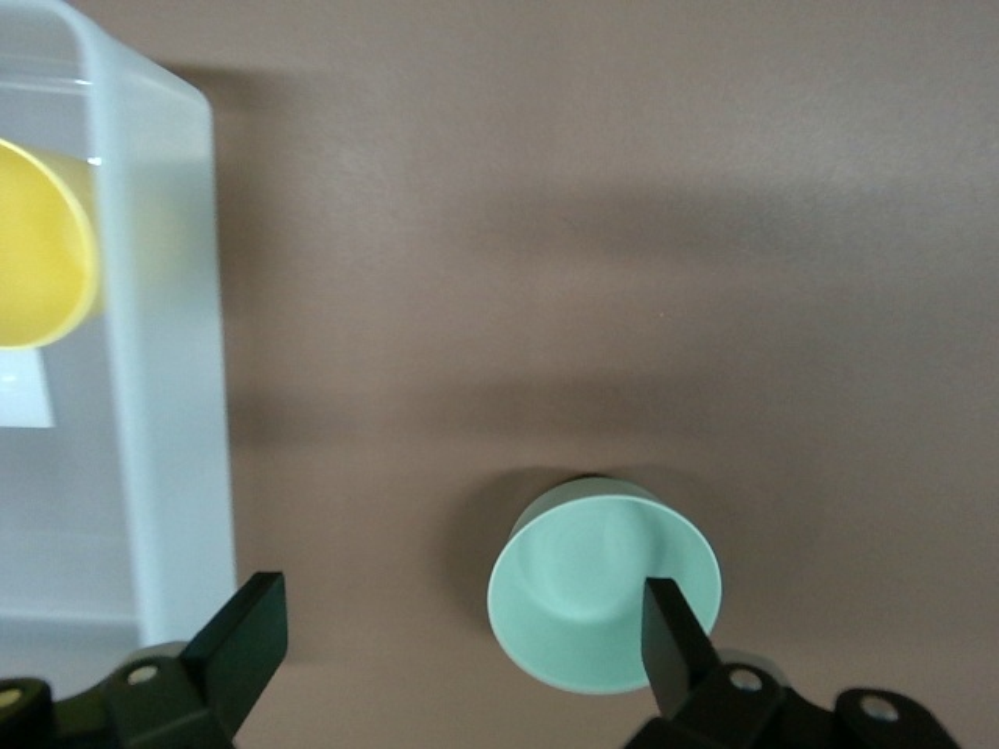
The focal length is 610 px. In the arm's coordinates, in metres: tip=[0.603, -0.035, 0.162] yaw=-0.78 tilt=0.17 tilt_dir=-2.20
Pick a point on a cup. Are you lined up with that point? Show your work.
Cup: pixel (50, 264)
Going straight down, the gripper lands at: (476, 418)
Offset right in the picture ≈ -0.195 m
Offset up in the picture ≈ 0.088 m
Picture right, in the arm's axes = (cos(yaw), sin(yaw)) = (cos(-0.78), sin(-0.78)) = (0.711, -0.703)
Picture up, in the arm's axes = (-sin(yaw), cos(yaw)) = (0.703, 0.711)
Move = offset right * picture right + offset up * picture up = -0.195 * (0.711, -0.703) + 0.088 * (0.703, 0.711) = (-0.077, 0.200) m
Goal = tip + move = (0.603, -0.035) + (-0.077, 0.200) = (0.526, 0.165) m
Distance to move = sqrt((-0.077)^2 + 0.200^2) = 0.214 m
Lined up (within 0.02 m)? 0.214 >= 0.02, so no
